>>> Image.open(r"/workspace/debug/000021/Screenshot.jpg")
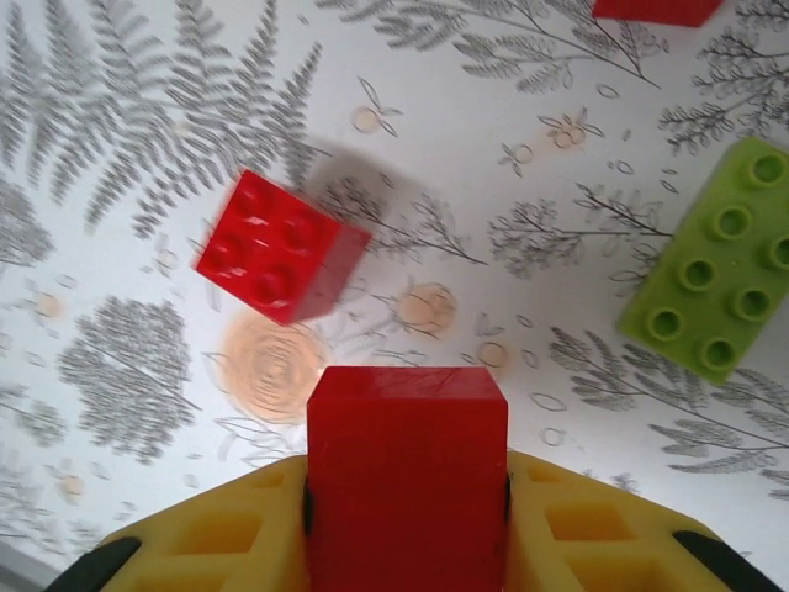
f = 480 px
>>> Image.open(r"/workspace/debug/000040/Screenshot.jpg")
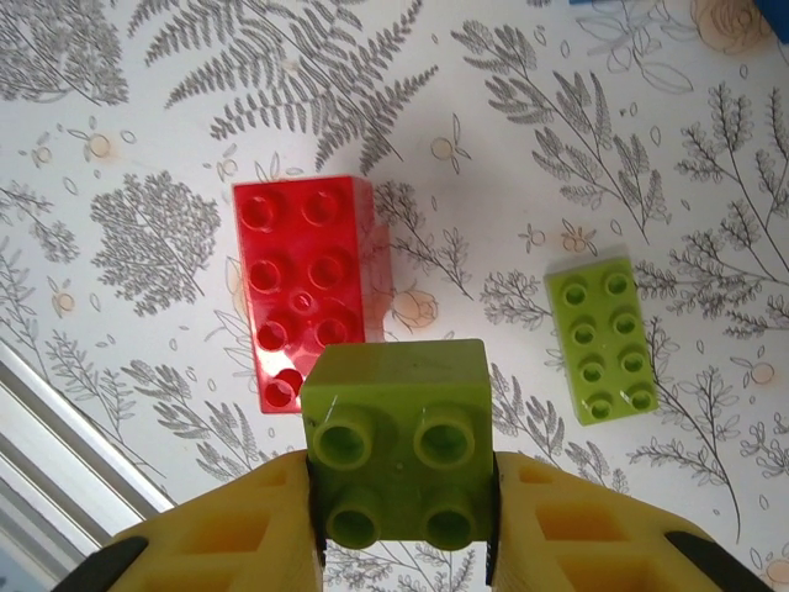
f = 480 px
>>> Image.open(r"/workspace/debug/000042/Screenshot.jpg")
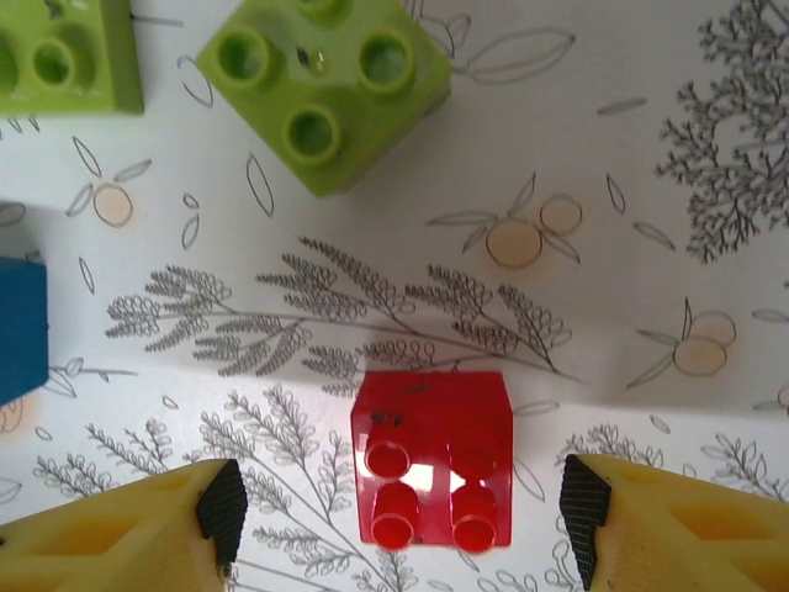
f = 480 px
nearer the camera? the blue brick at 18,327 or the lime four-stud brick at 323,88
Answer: the lime four-stud brick
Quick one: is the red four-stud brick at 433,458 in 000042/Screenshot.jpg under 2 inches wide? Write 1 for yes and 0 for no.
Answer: 1
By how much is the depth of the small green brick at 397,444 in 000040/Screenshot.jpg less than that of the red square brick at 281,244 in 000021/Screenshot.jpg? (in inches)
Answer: 1.7 inches
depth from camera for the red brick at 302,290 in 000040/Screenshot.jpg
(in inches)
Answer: 5.1 inches
